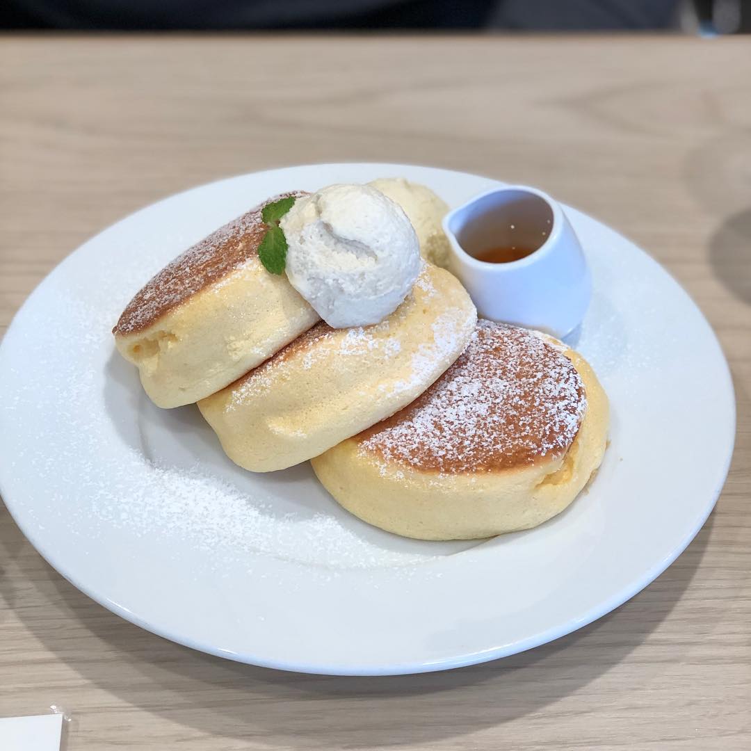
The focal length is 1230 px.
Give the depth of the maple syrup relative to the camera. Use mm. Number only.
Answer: 528
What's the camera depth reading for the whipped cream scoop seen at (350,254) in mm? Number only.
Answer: 446
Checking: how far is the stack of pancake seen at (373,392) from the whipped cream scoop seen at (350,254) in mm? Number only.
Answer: 51
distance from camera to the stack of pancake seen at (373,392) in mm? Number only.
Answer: 449
